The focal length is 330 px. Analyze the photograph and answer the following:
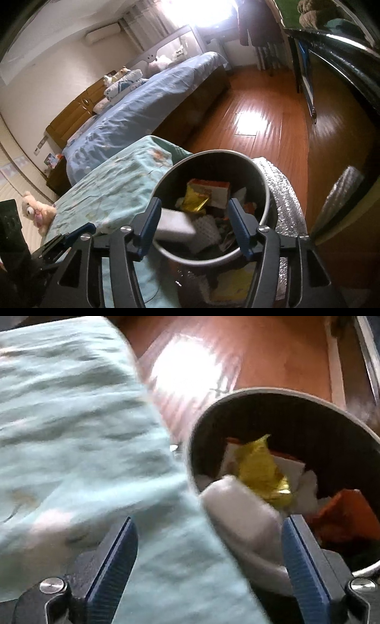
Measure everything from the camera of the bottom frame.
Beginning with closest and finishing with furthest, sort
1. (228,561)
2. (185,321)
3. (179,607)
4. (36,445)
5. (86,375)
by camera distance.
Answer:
(179,607) → (228,561) → (36,445) → (86,375) → (185,321)

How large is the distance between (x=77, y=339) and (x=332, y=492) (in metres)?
0.313

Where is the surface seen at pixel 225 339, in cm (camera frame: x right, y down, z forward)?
(14.4, -53.3, 129.7)

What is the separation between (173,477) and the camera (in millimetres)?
216

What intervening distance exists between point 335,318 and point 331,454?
1.070 m

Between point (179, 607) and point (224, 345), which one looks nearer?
point (179, 607)

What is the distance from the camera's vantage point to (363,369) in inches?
29.94

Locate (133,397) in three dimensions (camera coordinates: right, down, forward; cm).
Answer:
(-4.5, -5.6, 25.5)

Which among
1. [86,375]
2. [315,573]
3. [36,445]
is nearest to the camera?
[315,573]

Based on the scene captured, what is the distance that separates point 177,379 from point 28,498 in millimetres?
945

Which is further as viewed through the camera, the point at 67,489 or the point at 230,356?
the point at 230,356

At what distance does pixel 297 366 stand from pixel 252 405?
1.041 m

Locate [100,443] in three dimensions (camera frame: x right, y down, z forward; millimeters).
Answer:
(-62, -18, 227)

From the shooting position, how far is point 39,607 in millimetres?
71

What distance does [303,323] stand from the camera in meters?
1.512

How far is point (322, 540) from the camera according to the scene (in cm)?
29.3

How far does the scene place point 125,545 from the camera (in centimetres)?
10.8

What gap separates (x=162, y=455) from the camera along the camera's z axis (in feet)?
0.741

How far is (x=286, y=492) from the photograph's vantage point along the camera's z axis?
0.897 feet

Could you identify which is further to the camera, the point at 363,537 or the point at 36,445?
the point at 363,537

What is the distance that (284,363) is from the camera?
1230mm

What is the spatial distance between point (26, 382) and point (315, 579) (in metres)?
0.268

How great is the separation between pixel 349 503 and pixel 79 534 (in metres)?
0.220
